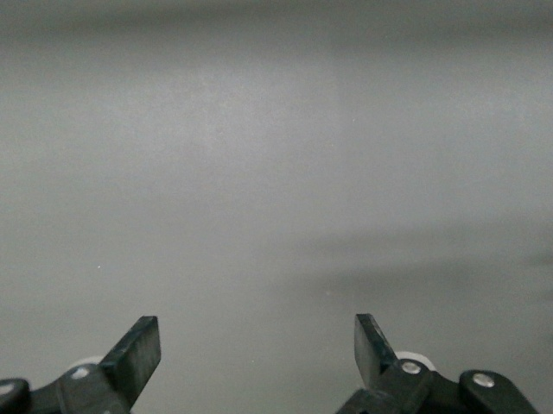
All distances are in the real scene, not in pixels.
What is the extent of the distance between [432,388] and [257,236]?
47.8cm

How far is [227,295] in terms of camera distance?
58.6cm

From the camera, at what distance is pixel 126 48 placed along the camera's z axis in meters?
0.530

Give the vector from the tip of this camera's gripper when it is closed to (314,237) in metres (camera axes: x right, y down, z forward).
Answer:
(0.071, -0.017, 0.403)

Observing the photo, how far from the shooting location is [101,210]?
1.869ft

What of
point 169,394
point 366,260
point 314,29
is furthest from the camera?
point 169,394

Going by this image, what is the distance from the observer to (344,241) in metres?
0.568

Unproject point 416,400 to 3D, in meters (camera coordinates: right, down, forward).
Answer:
(0.038, 0.052, 0.091)

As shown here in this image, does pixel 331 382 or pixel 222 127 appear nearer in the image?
pixel 222 127

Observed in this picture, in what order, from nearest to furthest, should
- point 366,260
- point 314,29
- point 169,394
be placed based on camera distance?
point 314,29, point 366,260, point 169,394

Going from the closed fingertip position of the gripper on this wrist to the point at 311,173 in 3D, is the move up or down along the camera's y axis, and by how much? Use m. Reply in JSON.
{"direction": "up", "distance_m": 0.123}

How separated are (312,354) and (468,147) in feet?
1.456

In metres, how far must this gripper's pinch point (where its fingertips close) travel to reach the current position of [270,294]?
0.428

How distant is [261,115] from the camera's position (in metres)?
0.540

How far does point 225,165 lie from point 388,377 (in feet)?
1.588

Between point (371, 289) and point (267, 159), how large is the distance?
28.6 cm

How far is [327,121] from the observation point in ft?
1.769

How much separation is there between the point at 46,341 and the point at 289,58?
2.160 ft

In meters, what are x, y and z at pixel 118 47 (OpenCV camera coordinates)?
(-0.256, -0.261, 0.531)

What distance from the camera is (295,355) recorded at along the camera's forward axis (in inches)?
23.61

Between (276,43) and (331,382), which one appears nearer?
(276,43)

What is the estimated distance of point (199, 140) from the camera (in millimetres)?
548

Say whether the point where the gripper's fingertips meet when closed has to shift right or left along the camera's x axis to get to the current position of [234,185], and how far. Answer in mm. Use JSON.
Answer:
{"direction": "left", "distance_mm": 64}

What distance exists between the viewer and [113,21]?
0.525 meters

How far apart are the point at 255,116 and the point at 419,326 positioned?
18.11 inches

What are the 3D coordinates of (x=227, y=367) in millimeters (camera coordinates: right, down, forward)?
(-94, 287, 607)

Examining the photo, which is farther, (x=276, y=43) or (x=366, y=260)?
(x=366, y=260)
